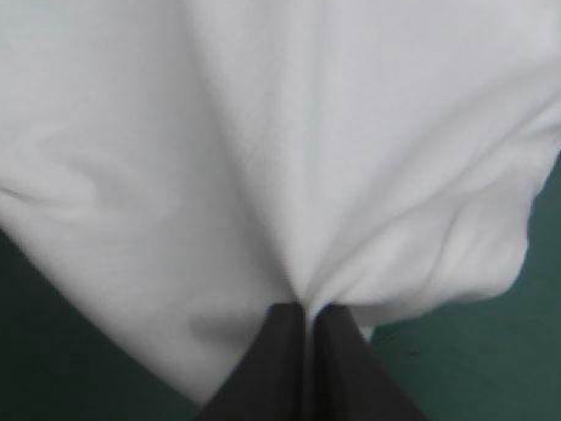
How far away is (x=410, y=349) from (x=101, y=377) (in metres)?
0.146

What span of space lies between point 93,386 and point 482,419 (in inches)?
7.10

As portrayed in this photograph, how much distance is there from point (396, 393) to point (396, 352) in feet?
0.668

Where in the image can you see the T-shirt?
(315, 96)

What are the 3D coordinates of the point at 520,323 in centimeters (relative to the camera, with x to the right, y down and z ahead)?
(11.1, 5.2, 27.9)

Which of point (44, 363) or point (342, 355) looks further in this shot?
point (44, 363)

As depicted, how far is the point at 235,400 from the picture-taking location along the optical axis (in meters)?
0.084

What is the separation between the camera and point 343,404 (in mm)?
83

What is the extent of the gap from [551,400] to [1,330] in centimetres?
25.9

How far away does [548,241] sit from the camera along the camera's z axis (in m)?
0.283

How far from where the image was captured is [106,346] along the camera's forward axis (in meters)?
0.294

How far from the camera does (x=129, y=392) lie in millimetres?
289

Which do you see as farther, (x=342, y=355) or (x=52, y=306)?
(x=52, y=306)

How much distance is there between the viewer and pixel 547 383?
274 mm

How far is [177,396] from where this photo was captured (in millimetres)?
286

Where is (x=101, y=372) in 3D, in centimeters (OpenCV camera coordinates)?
(-8.4, 7.6, 29.2)

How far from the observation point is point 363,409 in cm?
8.1
